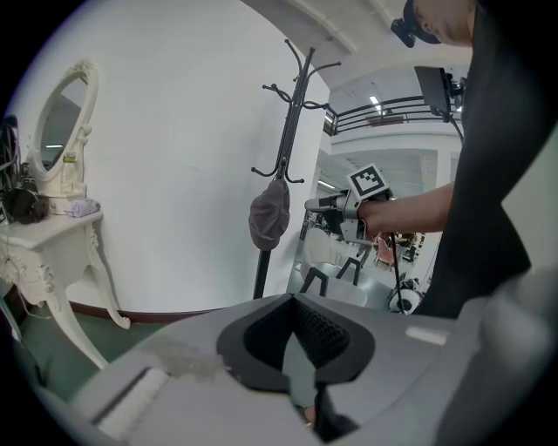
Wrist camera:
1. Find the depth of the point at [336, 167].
384.3 centimeters
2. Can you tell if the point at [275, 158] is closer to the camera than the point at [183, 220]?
no
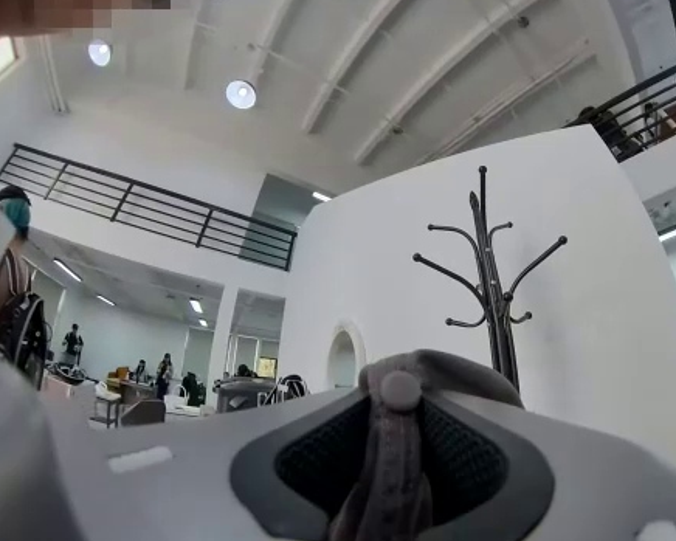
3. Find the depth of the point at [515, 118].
367.0 centimeters
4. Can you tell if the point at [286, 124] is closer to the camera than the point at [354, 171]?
yes
